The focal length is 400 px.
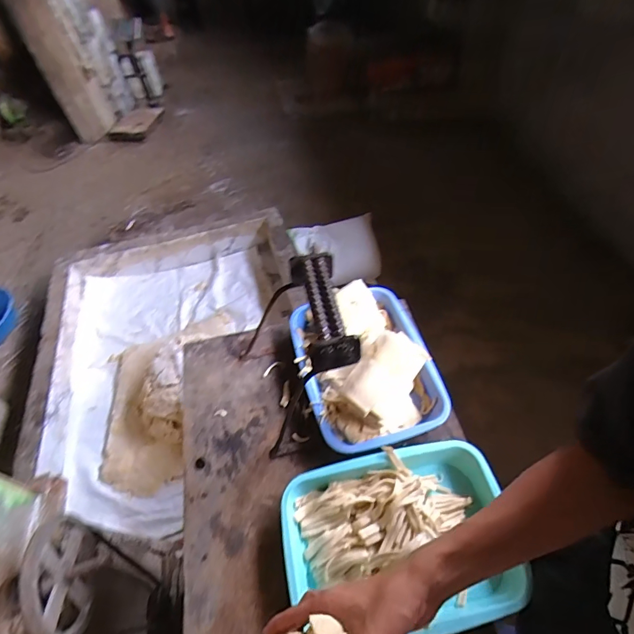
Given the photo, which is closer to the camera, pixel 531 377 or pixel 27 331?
pixel 531 377

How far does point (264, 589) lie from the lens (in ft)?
1.879

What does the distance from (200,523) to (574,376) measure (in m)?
1.705

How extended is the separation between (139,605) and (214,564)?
587 mm

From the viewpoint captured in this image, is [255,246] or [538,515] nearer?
[538,515]

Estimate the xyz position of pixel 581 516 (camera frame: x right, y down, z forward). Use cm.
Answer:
(24.6, 18.5, 37.1)

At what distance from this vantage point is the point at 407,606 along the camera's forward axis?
1.142ft

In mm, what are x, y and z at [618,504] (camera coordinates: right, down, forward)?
(279, 173, 368)

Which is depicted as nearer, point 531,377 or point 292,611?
point 292,611

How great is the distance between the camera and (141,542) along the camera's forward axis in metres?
1.074

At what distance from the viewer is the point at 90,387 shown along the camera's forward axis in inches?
70.79

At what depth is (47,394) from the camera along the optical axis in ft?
5.074

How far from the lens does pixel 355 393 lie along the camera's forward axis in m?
0.643

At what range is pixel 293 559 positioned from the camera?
1.904 ft

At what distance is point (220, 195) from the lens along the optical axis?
2.614m

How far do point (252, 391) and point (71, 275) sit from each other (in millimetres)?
1649

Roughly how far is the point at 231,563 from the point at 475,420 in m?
1.502

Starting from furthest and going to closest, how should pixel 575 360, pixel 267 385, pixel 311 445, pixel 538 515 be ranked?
pixel 575 360, pixel 267 385, pixel 311 445, pixel 538 515

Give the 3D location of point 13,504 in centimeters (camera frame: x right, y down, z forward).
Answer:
(-56.9, 35.2, 76.7)

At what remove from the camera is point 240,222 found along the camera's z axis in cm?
211.4

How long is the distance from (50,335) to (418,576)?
1.805 m

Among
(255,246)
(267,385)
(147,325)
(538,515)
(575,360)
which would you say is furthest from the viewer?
(255,246)

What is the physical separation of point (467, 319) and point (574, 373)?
49.8cm
